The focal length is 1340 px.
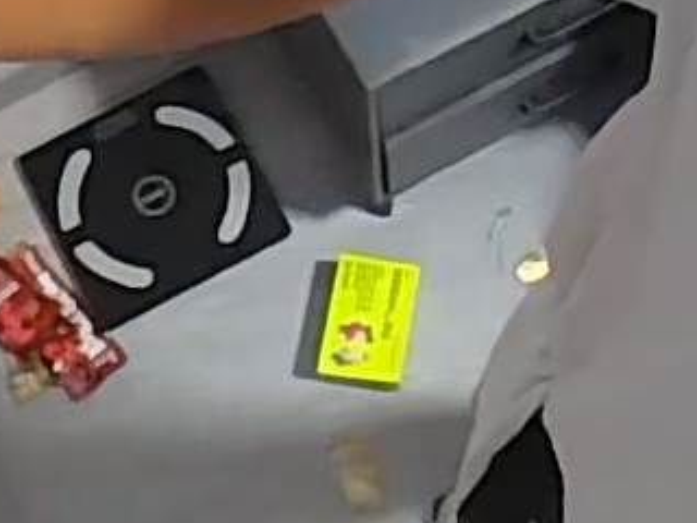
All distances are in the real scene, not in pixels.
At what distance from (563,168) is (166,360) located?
0.552 meters

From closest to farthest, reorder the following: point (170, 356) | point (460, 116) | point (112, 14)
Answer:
point (112, 14)
point (460, 116)
point (170, 356)

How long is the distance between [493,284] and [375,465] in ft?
0.889

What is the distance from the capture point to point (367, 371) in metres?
1.603

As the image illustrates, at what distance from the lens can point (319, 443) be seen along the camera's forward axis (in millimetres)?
1640

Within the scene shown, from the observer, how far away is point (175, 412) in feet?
5.404

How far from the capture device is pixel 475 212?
1699 millimetres

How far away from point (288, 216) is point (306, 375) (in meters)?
0.223

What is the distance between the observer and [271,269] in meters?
1.699

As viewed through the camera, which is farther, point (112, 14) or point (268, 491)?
point (268, 491)

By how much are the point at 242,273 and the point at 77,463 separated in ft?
1.018

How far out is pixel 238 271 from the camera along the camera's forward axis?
169.9cm

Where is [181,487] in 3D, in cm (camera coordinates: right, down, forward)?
(-20.2, 27.3, 162.0)

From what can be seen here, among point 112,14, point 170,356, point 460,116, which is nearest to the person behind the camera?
point 112,14

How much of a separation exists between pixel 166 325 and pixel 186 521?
245 mm

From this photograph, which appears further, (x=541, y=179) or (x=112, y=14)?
(x=541, y=179)

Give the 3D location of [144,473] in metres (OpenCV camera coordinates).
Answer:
(-0.247, 0.257, 1.621)

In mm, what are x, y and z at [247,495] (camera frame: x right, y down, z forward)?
(-122, 283, 1618)

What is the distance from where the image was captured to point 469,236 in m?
1.697

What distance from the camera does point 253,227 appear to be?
1718 mm

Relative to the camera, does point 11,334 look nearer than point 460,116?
No

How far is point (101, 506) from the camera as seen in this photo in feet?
5.254

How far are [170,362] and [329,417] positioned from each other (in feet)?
0.686
